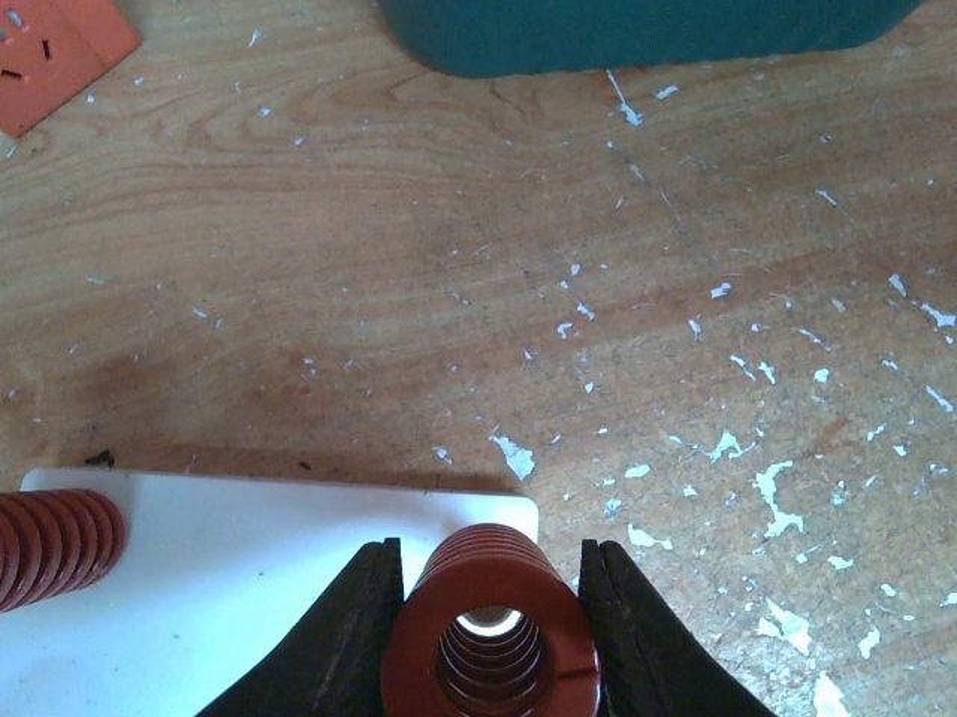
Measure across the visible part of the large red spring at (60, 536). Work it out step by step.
True size ≈ 2.6 cm
Edges: (59, 491), (63, 592)
Size in the image = √((63 - 59)² + (592 - 491)²) = 101 px
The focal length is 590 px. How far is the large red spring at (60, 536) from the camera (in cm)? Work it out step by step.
Depth = focal length · true size / size in the image = 590 · 2.6 / 101 = 15.2 cm
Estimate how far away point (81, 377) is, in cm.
19.7
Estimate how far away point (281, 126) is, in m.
0.22
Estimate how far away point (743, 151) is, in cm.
23.2
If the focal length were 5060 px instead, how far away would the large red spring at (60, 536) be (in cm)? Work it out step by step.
Depth = focal length · true size / size in the image = 5060 · 2.6 / 101 = 130.3 cm
